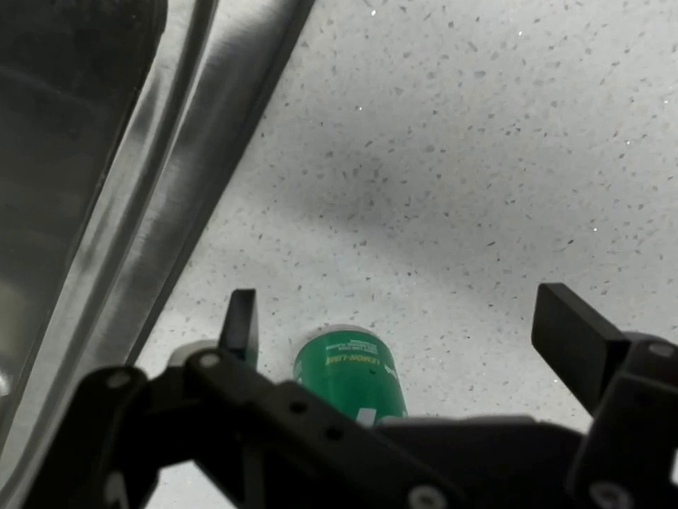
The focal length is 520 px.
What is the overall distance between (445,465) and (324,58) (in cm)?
17.4

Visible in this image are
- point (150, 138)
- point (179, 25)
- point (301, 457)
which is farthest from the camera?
point (150, 138)

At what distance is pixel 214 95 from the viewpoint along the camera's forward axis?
21.5cm

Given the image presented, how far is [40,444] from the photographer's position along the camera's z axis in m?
0.314

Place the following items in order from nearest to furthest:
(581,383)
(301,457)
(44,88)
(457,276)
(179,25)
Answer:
(301,457)
(581,383)
(179,25)
(457,276)
(44,88)

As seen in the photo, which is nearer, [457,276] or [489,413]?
[457,276]

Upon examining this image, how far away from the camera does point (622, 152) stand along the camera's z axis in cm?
24.7

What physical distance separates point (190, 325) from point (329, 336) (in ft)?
0.250

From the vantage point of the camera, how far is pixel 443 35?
0.700ft

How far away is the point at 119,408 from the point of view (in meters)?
0.094

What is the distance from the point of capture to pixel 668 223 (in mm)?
269

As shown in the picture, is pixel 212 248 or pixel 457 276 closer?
pixel 212 248

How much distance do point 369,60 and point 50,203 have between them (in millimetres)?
275

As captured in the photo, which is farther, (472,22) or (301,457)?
(472,22)

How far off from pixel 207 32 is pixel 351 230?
0.363 ft

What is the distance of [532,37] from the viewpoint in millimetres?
217

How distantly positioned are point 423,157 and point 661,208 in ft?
0.402

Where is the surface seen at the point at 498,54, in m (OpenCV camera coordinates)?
(0.066, -0.083, 0.220)

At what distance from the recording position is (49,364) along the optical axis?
0.285m

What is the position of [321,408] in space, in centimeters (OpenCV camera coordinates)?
(-0.3, 2.7, 8.9)

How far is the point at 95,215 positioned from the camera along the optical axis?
0.241 metres

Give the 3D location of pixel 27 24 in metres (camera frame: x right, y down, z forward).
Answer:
(-0.194, -0.143, 0.305)

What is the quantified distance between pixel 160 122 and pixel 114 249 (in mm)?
71
